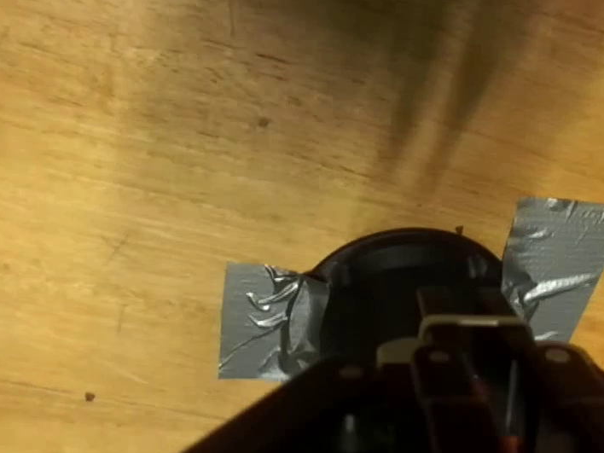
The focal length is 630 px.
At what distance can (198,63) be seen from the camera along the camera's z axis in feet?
0.721

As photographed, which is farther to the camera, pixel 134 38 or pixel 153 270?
pixel 153 270

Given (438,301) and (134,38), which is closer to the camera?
(438,301)

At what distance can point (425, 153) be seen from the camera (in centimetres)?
23.8

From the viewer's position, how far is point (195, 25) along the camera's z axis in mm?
212

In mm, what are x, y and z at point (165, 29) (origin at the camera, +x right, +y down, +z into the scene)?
(-45, -65, 213)

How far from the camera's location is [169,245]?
261mm

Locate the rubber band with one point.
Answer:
[478, 321]

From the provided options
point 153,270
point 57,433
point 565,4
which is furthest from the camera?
point 57,433

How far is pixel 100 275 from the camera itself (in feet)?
0.885

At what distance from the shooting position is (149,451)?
0.332 metres

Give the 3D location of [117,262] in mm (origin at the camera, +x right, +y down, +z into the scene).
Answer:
(-76, 15, 266)

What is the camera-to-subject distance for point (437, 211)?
0.829 ft

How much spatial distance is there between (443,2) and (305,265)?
11.9 cm

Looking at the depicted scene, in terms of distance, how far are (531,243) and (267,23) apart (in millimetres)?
141

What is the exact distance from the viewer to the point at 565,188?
247mm

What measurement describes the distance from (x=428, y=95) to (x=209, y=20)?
80 mm

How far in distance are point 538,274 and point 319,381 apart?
0.184m
